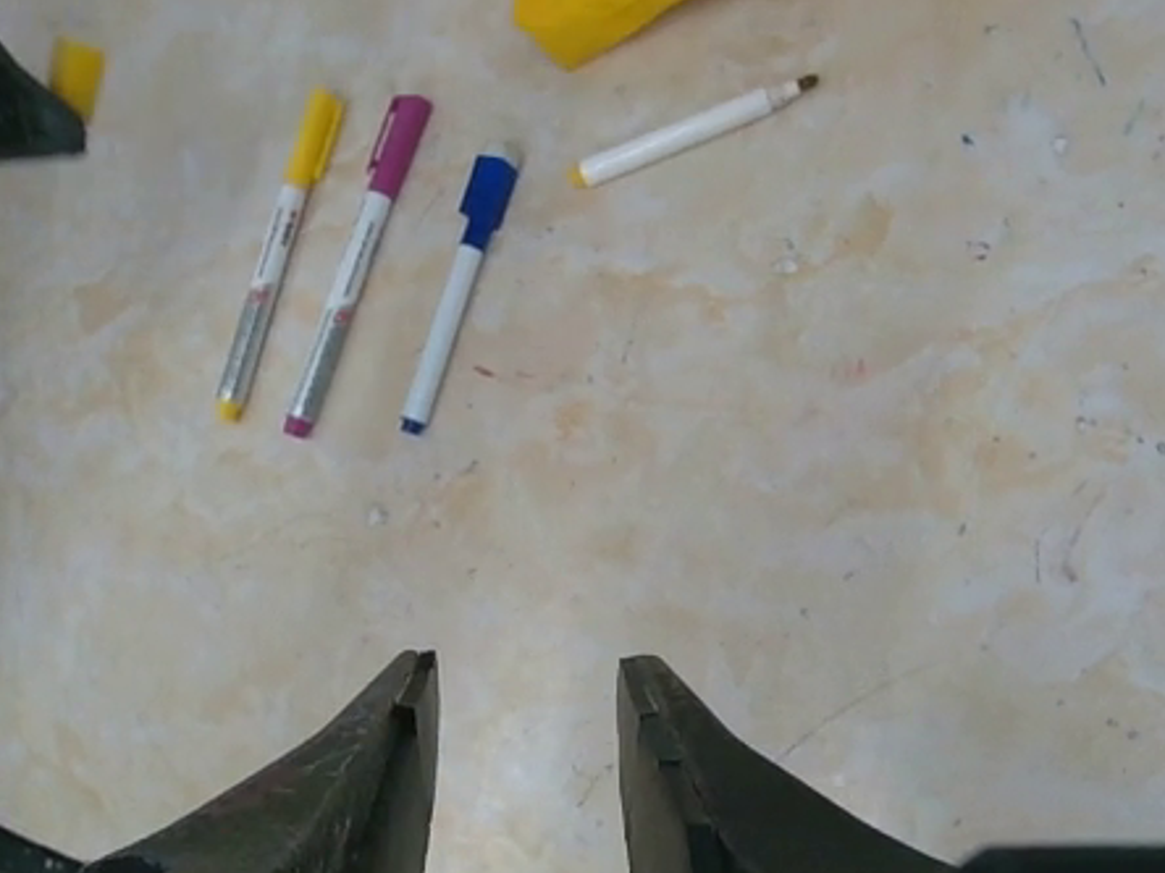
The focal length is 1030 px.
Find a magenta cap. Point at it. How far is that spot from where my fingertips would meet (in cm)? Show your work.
Where the fingertips would meet: at (530, 683), depth ≈ 14.9 cm
Magenta cap: at (408, 114), depth ≈ 39.4 cm
Ahead = object depth - fingertip depth = 39.4 - 14.9 = 24.5 cm
Right of the fingertips ≈ -5.3 cm
Down from the fingertips ≈ -18.6 cm
Distance = sqrt(ahead^2 + right^2 + down^2) = sqrt(24.5^2 + (-5.3)^2 + (-18.6)^2) = 31.2 cm
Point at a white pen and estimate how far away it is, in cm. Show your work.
Location: (728, 116)
Opposite edges: (571, 180), (817, 82)
Size in the image = sqrt((817 - 571)^2 + (180 - 82)^2) = 265 px
Actual size ≈ 8.7 cm
Distance from the camera = focal length * actual size / size in the image = 1030 * 8.7 / 265 = 33.8 cm
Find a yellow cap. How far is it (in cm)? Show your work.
Location: (313, 142)
Opposite edges: (301, 184), (331, 91)
Size in the image = sqrt((331 - 301)^2 + (184 - 91)^2) = 98 px
Actual size ≈ 4.0 cm
Distance from the camera = focal length * actual size / size in the image = 1030 * 4.0 / 98 = 42.0 cm
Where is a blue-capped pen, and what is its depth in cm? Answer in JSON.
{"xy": [494, 174], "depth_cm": 36.9}
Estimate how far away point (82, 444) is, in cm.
46.7
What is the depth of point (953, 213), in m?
0.305
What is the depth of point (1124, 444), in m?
0.275
